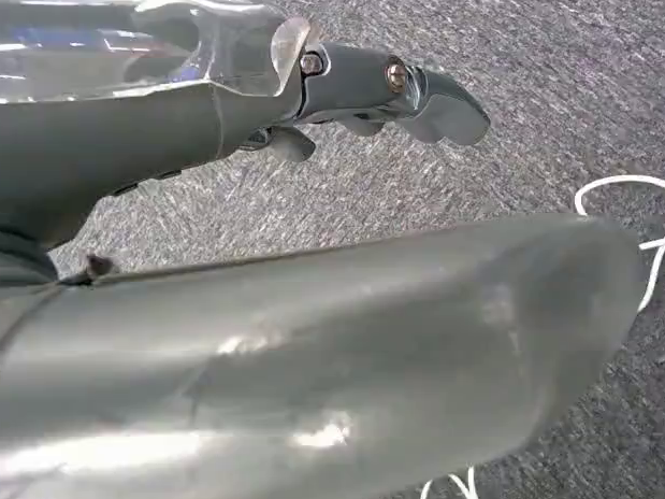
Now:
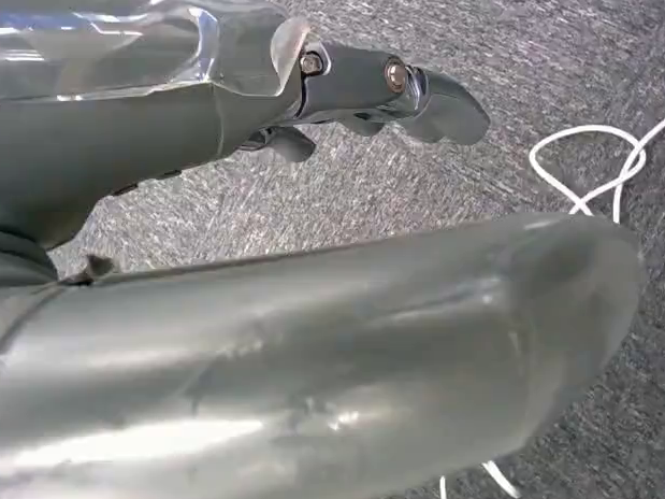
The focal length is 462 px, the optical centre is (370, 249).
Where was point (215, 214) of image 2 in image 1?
[236, 187]
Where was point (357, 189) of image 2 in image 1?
[386, 192]
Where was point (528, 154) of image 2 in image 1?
[573, 193]
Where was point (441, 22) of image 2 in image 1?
[508, 32]
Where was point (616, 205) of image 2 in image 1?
[655, 265]
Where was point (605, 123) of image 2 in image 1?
[662, 176]
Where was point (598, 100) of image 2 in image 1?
[660, 151]
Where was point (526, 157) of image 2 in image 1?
[571, 196]
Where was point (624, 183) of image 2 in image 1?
out of view
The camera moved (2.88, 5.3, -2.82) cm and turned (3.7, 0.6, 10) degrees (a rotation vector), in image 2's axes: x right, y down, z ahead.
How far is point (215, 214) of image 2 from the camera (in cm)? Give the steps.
In image 1: (236, 187)
Lens distortion: small
Without the rotation = (236, 187) rotated by (-3.7, -0.6, -10) degrees = (225, 241)
Shift in y = 241 - 214 = 27 px
Pixels from centre = 241 - 249 = -8 px
Depth = (focal length * move down - pixels from centre * move ahead) / shift = (462 * 5.3 - (-8) * (-2.82)) / 27 = (2448.6 - 22.56) / 27 = 2426.04 / 27 = 89.9 cm
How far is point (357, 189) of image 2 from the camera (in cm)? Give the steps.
In image 1: (386, 192)
Lens distortion: small
Without the rotation = (386, 192) rotated by (-3.7, -0.6, -10) degrees = (374, 220)
Shift in y = 220 - 189 = 31 px
Pixels from centre = 220 - 249 = -29 px
Depth = (focal length * move down - pixels from centre * move ahead) / shift = (462 * 5.3 - (-29) * (-2.82)) / 31 = (2448.6 - 81.78) / 31 = 2366.82 / 31 = 76.3 cm
